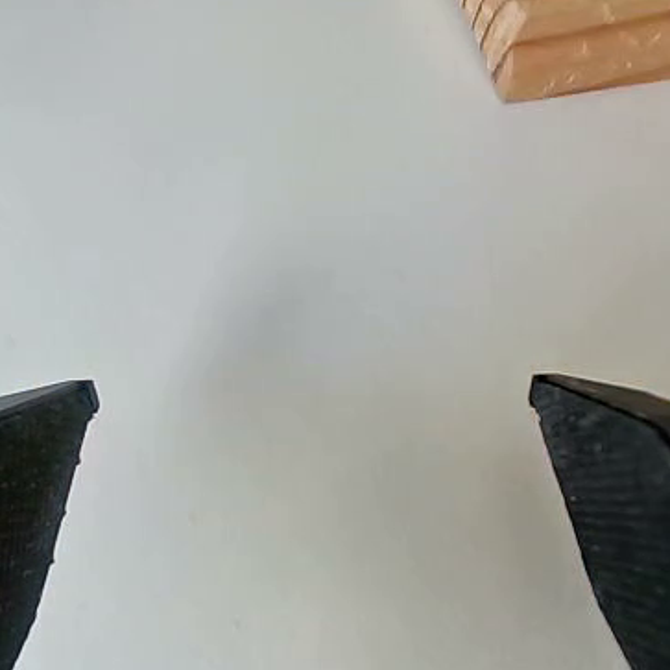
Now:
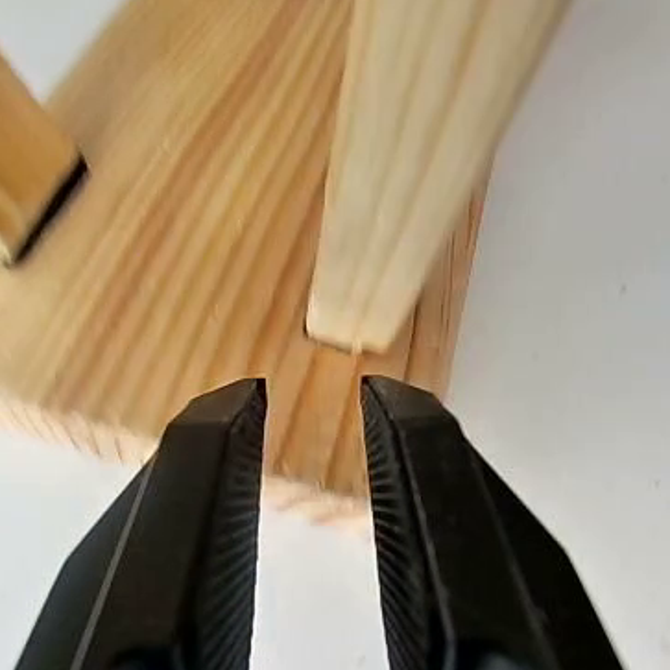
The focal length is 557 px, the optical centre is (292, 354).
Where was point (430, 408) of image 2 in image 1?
on the gripper
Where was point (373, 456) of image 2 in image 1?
on the gripper
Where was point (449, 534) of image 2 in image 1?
on the gripper
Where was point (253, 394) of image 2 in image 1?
on the gripper
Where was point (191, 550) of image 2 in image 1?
on the gripper
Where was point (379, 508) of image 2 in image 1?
on the gripper
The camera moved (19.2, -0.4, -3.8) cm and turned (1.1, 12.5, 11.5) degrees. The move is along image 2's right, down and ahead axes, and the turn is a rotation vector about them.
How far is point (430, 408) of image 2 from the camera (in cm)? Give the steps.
Match in image 1: it moves with the camera, so can't triangulate
Depth by eye: about 7.8 cm
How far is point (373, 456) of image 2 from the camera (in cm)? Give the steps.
Match in image 1: it moves with the camera, so can't triangulate
Depth by eye: about 8.2 cm
